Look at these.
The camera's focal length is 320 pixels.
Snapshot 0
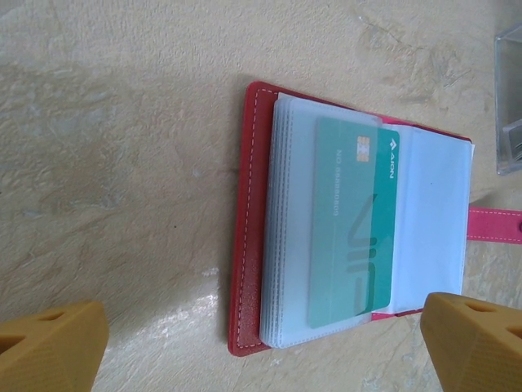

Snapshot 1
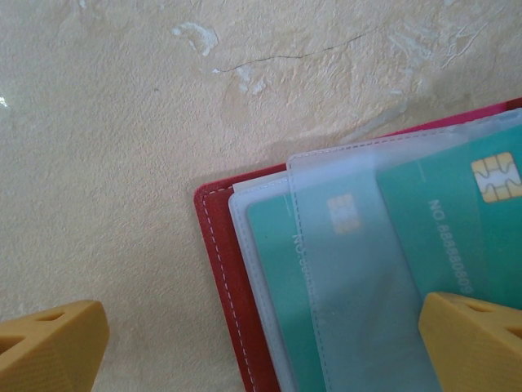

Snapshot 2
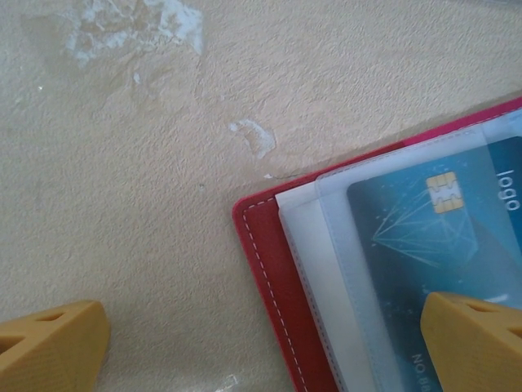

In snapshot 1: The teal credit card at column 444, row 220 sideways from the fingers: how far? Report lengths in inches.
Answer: right: 2.0
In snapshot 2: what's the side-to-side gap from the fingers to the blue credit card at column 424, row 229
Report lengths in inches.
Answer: right: 1.9
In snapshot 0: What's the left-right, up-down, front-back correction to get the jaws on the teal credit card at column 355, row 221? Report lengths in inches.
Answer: right: 1.6 / up: 0.0 / forward: 2.0
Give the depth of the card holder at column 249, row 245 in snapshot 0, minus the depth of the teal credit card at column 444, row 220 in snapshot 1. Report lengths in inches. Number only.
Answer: 1.4
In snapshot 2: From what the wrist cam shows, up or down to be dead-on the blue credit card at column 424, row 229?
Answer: up
